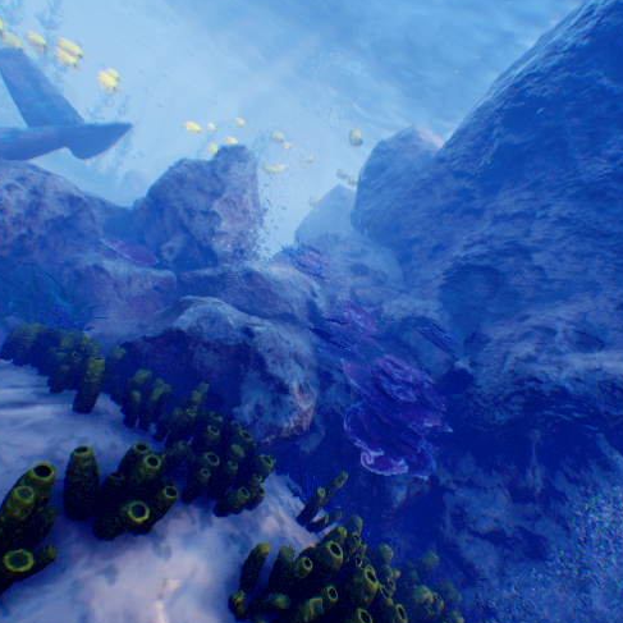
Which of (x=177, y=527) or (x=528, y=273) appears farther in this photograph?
(x=528, y=273)

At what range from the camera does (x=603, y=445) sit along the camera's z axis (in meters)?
5.59

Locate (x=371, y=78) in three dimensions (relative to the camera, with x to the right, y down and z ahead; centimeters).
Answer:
(337, -1286, 2249)

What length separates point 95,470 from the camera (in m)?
3.20

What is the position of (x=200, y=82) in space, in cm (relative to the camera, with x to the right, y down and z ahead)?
(-1454, -3022, 5479)

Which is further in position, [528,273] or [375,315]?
[375,315]

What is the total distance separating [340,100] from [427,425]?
1131 inches

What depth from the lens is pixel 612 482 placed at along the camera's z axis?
18.0 feet

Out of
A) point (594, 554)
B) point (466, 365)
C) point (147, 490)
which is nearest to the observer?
point (147, 490)

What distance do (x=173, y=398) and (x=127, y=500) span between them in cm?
253

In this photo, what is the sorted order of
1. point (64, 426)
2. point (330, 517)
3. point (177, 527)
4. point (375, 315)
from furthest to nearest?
point (375, 315) → point (330, 517) → point (64, 426) → point (177, 527)

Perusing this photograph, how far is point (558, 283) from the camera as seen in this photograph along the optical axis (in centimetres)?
685

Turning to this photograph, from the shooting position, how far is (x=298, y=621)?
3.07 metres

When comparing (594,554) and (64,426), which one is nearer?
(64,426)

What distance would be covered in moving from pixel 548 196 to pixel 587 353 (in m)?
3.55

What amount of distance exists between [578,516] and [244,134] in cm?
4543

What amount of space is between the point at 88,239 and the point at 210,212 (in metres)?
3.00

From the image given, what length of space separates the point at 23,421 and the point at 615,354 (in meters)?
6.87

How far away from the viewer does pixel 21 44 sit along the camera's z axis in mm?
12621

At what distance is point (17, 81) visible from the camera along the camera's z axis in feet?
36.0

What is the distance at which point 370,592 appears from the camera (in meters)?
3.15

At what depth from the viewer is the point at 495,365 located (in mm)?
6229

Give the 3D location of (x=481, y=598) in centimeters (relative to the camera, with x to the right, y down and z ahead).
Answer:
(225, 377, 528)
